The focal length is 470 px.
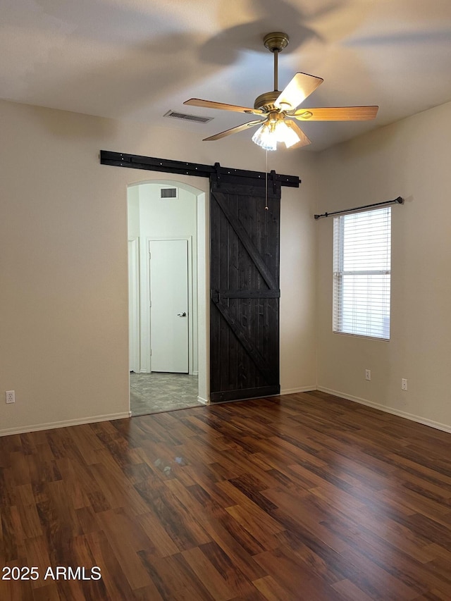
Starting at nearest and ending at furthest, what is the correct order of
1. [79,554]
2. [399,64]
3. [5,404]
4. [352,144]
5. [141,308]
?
[79,554] < [399,64] < [5,404] < [352,144] < [141,308]

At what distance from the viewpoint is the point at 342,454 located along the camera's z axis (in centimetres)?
375

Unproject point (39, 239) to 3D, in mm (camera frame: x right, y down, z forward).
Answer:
(-1728, -562, 4352)

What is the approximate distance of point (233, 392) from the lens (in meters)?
5.41

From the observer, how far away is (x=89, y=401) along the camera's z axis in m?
4.62

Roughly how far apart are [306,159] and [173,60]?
277cm

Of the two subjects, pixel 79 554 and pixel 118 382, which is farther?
pixel 118 382

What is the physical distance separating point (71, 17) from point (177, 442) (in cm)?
320

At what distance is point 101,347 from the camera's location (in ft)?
15.4

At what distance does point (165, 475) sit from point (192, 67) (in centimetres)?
301

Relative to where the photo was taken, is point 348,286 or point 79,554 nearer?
point 79,554

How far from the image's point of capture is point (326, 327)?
5797 mm

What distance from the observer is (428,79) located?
12.3ft

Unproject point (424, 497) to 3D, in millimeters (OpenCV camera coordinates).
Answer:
(1265, 1254, 2982)

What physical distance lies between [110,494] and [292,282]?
349cm

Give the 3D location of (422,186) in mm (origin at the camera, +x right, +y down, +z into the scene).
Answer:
(1907, -1105, 4543)

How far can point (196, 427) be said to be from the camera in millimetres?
4441

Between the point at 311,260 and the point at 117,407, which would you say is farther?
the point at 311,260

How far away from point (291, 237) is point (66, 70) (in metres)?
3.13

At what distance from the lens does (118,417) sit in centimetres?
475

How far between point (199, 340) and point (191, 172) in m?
1.88

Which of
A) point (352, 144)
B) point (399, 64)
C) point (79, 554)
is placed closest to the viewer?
point (79, 554)

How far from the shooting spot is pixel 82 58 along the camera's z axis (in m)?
3.38
